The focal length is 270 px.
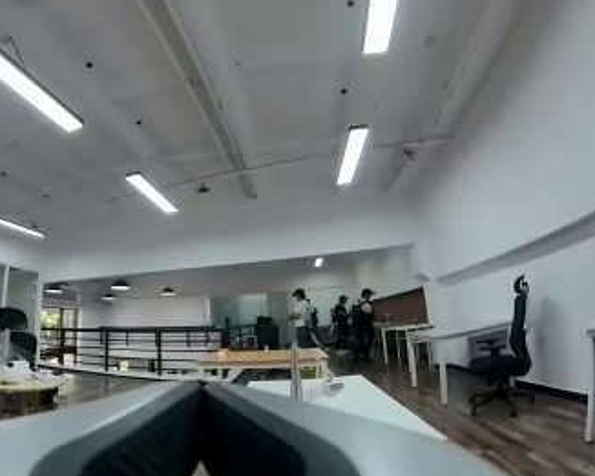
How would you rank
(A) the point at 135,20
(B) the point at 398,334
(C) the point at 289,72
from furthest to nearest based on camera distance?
(B) the point at 398,334 → (C) the point at 289,72 → (A) the point at 135,20

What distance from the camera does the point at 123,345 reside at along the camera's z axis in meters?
4.526

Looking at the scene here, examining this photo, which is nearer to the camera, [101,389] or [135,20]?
[135,20]

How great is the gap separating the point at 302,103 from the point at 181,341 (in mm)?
4590

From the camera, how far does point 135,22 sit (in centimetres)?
174.6

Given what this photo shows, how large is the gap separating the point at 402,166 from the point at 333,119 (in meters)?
1.447

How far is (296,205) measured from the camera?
16.253 feet

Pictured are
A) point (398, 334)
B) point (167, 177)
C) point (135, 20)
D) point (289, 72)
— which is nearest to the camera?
point (135, 20)

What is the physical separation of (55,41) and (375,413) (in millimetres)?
3459

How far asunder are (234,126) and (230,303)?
3.694 meters

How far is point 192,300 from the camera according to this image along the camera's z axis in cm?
515.7

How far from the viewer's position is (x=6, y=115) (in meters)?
1.962

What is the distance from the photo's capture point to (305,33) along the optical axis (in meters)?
2.196

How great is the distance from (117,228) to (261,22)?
15.545 ft

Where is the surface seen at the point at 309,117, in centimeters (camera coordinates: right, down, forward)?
(19.2, -145.7, 330.2)

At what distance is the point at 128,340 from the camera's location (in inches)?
177.58

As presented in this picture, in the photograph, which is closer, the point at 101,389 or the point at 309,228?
the point at 101,389

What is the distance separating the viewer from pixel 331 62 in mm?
2544

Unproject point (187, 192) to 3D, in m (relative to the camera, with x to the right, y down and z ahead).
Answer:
(-1.916, -0.837, 4.559)

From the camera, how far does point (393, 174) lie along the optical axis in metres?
4.622

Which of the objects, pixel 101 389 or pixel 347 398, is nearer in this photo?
pixel 347 398

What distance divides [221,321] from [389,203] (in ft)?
12.990

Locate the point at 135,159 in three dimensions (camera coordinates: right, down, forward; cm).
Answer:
(-239.7, -125.5, 361.4)
